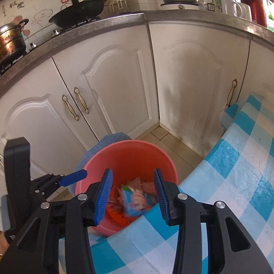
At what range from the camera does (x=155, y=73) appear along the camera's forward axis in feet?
2.046

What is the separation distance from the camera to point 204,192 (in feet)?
0.461

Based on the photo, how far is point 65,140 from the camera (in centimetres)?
52.0

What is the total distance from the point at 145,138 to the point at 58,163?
1.980 ft

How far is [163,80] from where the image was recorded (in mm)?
606

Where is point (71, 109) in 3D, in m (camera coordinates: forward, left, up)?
(0.449, 0.255, 0.108)

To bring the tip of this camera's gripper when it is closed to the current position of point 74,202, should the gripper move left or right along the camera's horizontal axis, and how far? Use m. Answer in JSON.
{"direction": "left", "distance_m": 0.037}

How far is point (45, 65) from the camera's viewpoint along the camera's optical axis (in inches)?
11.71

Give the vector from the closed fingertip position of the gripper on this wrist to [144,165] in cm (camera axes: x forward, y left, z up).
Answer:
(23.2, -2.2, -4.0)

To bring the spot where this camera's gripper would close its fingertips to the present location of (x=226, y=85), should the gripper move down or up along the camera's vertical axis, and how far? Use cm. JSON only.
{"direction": "up", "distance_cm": 21.8}

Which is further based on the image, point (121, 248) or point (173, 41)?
point (173, 41)

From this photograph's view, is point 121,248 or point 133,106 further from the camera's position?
point 133,106

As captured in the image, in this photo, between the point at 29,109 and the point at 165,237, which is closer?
the point at 165,237

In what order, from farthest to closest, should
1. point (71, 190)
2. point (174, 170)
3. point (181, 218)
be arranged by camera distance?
point (71, 190) > point (174, 170) > point (181, 218)

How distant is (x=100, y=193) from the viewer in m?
0.081

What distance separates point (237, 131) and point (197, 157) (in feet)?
2.076

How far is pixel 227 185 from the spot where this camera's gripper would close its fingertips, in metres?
0.129

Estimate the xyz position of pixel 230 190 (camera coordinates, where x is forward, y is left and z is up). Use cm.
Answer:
(13.2, -12.8, -7.2)

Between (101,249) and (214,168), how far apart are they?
0.615 feet

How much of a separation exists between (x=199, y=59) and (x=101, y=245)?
553 millimetres

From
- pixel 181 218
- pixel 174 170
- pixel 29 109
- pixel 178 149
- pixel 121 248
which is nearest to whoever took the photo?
pixel 181 218

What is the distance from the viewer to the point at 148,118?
0.815 metres

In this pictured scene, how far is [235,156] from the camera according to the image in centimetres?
16.2

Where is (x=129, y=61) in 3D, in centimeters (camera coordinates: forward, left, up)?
(49.4, 3.4, 32.5)

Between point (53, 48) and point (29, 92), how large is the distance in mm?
167

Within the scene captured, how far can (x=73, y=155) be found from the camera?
595 mm

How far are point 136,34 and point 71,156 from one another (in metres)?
0.639
